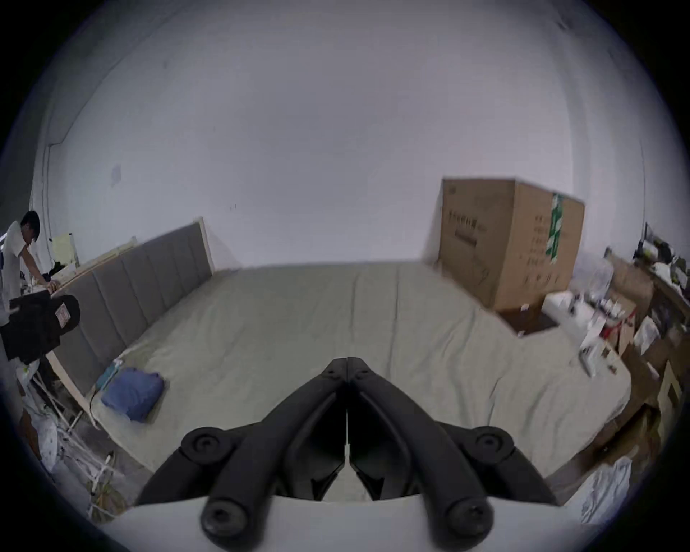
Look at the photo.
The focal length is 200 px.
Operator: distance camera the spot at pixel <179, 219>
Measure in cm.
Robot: Approx. 112.9 centimeters
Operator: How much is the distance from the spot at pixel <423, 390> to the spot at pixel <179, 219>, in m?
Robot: Approx. 1.703 meters
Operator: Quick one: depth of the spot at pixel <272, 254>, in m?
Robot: Approx. 1.232 meters
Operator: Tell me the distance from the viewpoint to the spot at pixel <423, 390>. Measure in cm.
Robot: Approx. 41.4 centimeters
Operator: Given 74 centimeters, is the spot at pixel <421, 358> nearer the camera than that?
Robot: Yep
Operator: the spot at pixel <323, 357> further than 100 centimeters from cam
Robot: Nope
